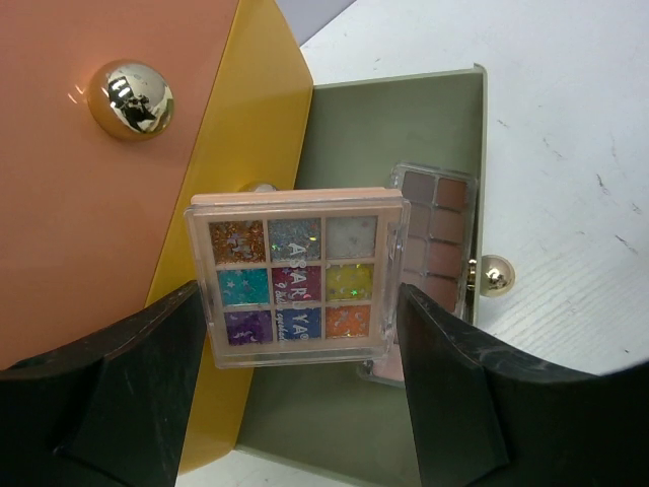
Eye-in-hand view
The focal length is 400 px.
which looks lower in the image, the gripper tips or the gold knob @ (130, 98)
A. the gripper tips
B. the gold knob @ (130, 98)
A
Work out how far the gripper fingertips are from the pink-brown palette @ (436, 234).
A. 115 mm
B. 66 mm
A
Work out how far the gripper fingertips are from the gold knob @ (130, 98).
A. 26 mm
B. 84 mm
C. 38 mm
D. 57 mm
B
